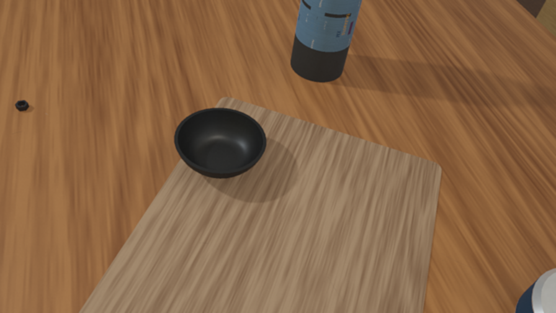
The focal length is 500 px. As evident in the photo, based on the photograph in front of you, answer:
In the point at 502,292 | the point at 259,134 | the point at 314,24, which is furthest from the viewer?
the point at 314,24

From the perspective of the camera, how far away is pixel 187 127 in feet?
1.432

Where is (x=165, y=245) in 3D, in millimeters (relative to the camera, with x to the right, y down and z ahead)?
(-86, 68, 377)

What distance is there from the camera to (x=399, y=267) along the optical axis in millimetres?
390

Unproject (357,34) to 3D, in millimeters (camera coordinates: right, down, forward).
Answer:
(97, -150, 611)

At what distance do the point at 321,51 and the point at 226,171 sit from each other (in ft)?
0.599

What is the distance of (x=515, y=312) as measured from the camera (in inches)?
14.57

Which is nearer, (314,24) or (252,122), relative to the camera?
(252,122)

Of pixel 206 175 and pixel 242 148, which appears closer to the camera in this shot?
pixel 206 175

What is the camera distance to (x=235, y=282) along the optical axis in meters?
0.363

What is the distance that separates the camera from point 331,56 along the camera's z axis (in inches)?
20.22

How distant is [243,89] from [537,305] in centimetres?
32.5

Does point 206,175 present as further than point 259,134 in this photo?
No

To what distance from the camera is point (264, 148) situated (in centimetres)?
42.2

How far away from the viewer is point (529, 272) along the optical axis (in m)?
0.402

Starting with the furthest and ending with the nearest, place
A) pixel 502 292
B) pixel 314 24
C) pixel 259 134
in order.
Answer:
pixel 314 24, pixel 259 134, pixel 502 292

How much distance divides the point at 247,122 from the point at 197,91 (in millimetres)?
86

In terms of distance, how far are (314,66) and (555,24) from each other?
4.257 feet

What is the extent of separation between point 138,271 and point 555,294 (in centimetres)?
29.8

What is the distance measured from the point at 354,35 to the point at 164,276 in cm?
38.6

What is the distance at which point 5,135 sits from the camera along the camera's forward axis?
0.433m

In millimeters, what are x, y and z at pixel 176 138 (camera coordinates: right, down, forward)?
(-85, -15, 417)

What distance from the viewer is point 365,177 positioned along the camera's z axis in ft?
1.477
